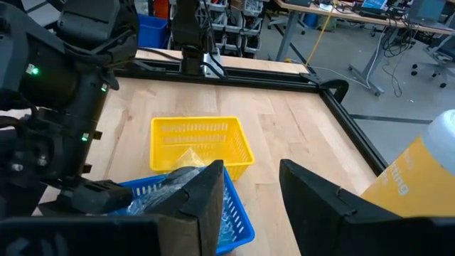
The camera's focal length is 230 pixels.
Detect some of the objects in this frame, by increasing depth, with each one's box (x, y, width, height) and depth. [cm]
- yellow bottle: [361, 110, 94, 107]; 22.6 cm
- blue plastic basket: [121, 168, 134, 87]; 26.5 cm
- clear plastic bag: [126, 148, 79, 67]; 30.7 cm
- yellow plastic basket: [150, 117, 105, 63]; 42.1 cm
- wooden desk: [85, 57, 290, 199]; 52.4 cm
- wooden desk: [274, 0, 180, 96]; 285.9 cm
- office chair: [267, 1, 41, 34]; 405.2 cm
- blue plastic bin: [304, 14, 14, 14]; 437.3 cm

